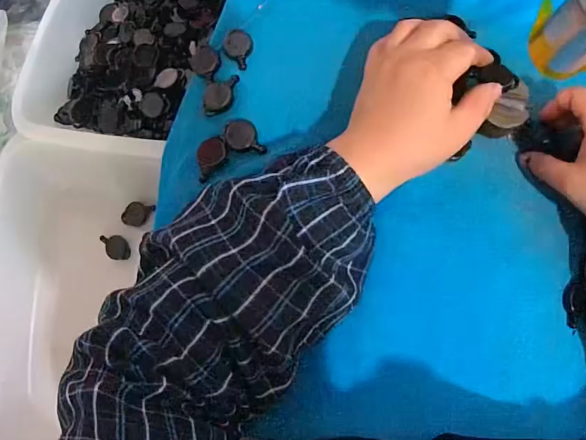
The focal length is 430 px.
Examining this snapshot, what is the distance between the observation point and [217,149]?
1.069 ft

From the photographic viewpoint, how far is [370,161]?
0.257 metres

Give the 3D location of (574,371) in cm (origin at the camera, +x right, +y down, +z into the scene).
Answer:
(21.6, 12.3, 27.2)

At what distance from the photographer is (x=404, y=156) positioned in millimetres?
254

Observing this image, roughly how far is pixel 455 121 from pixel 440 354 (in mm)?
166

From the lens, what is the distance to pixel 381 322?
0.295 m

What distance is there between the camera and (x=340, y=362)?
0.291 m

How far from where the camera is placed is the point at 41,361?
432 millimetres

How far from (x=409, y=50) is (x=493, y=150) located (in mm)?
111

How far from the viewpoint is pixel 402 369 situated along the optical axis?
28.8cm

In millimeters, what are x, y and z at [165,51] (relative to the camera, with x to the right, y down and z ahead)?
(-138, -169, 408)

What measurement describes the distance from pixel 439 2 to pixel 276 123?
0.174 meters

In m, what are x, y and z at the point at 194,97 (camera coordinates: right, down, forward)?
(-0.084, -0.099, 0.343)

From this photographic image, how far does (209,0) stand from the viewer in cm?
43.7

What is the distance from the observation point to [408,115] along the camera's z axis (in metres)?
0.248
